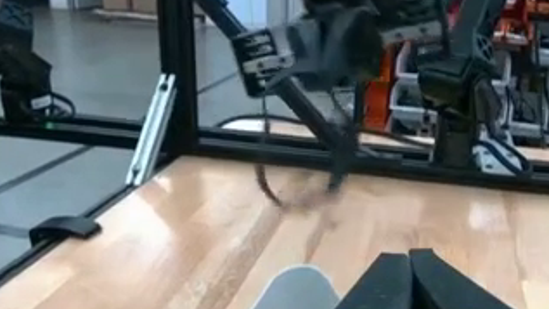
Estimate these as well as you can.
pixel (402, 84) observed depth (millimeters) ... 2235
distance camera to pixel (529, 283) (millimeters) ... 457
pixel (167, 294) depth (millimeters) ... 457
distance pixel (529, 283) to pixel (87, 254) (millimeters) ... 388
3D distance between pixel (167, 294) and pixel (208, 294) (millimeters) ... 32
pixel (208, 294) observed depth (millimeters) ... 455
